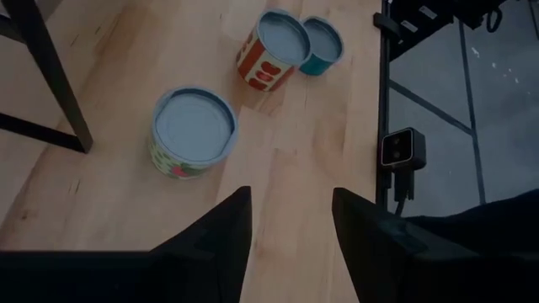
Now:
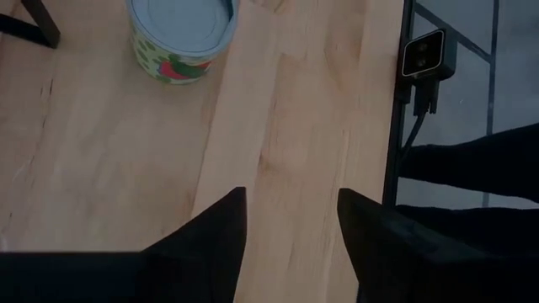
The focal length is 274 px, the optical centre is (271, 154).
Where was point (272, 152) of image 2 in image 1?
[266, 238]
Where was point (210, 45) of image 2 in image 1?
[215, 153]
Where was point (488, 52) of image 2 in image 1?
[469, 127]
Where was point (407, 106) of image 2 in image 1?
[388, 190]
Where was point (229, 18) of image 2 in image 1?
[231, 132]
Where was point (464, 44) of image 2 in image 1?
[446, 119]
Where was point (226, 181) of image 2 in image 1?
hidden
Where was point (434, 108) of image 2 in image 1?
[411, 194]
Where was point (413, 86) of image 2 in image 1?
[392, 173]
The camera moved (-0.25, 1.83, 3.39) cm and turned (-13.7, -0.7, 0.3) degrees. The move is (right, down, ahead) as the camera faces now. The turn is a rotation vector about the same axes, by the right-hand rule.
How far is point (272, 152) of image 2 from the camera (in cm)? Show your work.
Same point in image 1: (266, 238)
Lens distortion: small
Without the rotation = (266, 238) rotated by (13.7, 0.7, -0.3) degrees = (270, 170)
Disparity in y = 170 - 152 = 18 px
Pixels from centre = 170 - 154 = 16 px
Depth = (focal length * move down - pixels from centre * move ahead) / disparity = (274 * 1.83 - 16 * 3.39) / 18 = (501.42 - 54.24) / 18 = 447.18 / 18 = 24.8 cm
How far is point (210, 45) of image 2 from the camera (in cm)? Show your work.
Same point in image 1: (215, 153)
Lens distortion: small
Without the rotation = (215, 153) rotated by (13.7, 0.7, -0.3) degrees = (217, 87)
Disparity in y = 87 - 45 = 42 px
Pixels from centre = 87 - 154 = -67 px
Depth = (focal length * move down - pixels from centre * move ahead) / disparity = (274 * 1.83 - (-67) * 3.39) / 42 = (501.42 - (-227.13)) / 42 = 728.55 / 42 = 17.3 cm
